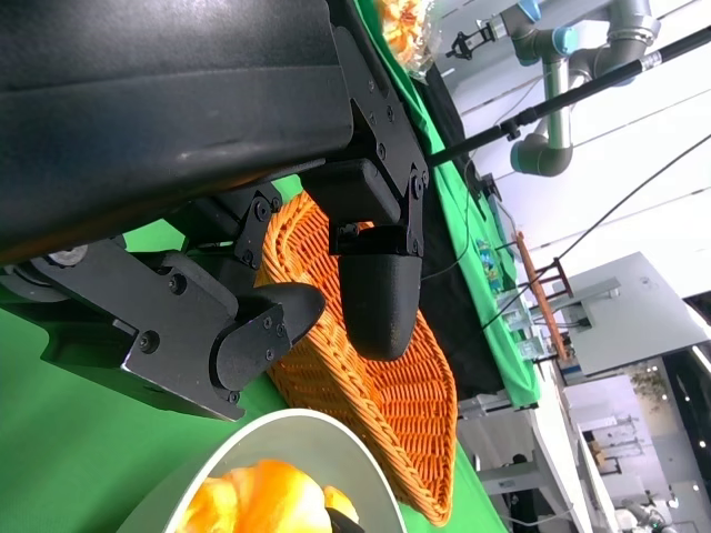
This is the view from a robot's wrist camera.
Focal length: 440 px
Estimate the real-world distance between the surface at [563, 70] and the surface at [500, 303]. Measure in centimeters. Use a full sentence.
Between the surface at [563, 70] and the surface at [500, 303], the distance is 68 cm.
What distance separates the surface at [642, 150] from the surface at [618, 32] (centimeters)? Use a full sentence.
The estimated distance from the surface at [618, 32] to the surface at [642, 150] is 52 cm.
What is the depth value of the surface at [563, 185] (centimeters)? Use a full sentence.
In camera coordinates, the surface at [563, 185] has a depth of 171 cm.
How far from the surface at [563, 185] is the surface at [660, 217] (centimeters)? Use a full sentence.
The surface at [660, 217] and the surface at [563, 185] sit about 38 cm from each other.
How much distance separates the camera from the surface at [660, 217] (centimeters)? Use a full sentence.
The surface at [660, 217] sits 165 cm from the camera.
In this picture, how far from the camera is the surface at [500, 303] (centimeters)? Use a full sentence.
The z-distance from the camera to the surface at [500, 303] is 101 cm.
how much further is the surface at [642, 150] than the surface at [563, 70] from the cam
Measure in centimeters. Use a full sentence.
The depth offset of the surface at [642, 150] relative to the surface at [563, 70] is 45 cm.
